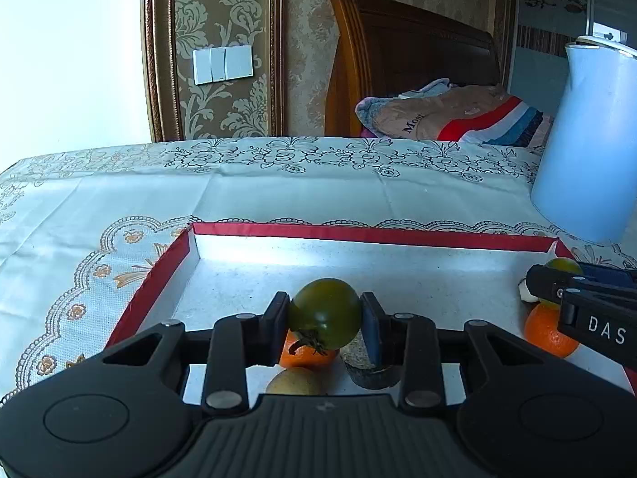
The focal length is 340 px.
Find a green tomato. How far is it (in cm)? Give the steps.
Pixel: (324, 312)
Edge pixels: (325, 278), (325, 350)
Size in pixels = 350 - 278 = 72 px
Real size ≈ 3.1 cm
Depth = focal length · real size / size in pixels = 340 · 3.1 / 72 = 14.6 cm
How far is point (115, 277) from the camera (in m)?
0.244
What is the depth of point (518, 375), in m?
0.061
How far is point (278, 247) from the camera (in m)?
0.260
